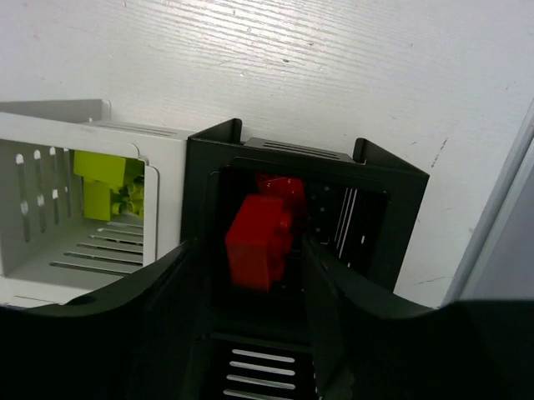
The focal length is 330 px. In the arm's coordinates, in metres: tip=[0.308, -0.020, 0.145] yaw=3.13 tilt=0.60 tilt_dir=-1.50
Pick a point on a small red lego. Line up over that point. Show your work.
Small red lego: at (259, 239)
Where the gripper would land: (253, 241)
Offset right in the picture ≈ 0.003 m
Offset up in the picture ≈ 0.000 m
Picture right, in the arm's axes = (cos(yaw), sin(yaw)) = (cos(3.13), sin(3.13)) = (-1.000, 0.012)
Picture up, in the arm's axes = (-sin(yaw), cos(yaw)) = (-0.012, -1.000)
Move = offset right × picture right + offset up × picture up = 0.003 × (-1.000, 0.012) + 0.000 × (-0.012, -1.000) = (-0.003, 0.000) m
New position = tip + move = (0.308, -0.020) + (-0.003, 0.000) = (0.305, -0.020) m
Length of the move = √((-0.003)² + 0.000²) = 0.003 m
Lined up to begin with (within 0.02 m)? 0.003 < 0.02, so yes
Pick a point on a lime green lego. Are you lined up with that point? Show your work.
Lime green lego: at (118, 171)
Where the gripper would land: (253, 241)
Offset right in the picture ≈ -0.089 m
Offset up in the picture ≈ 0.021 m
Picture right, in the arm's axes = (cos(yaw), sin(yaw)) = (cos(3.13), sin(3.13)) = (-1.000, 0.012)
Picture up, in the arm's axes = (-sin(yaw), cos(yaw)) = (-0.012, -1.000)
Move = offset right × picture right + offset up × picture up = -0.089 × (-1.000, 0.012) + 0.021 × (-0.012, -1.000) = (0.089, -0.022) m
New position = tip + move = (0.308, -0.020) + (0.089, -0.022) = (0.397, -0.042) m
Length of the move = √(0.089² + (-0.022)²) = 0.092 m
Lined up (within 0.02 m)? 0.092 ≥ 0.02, so no
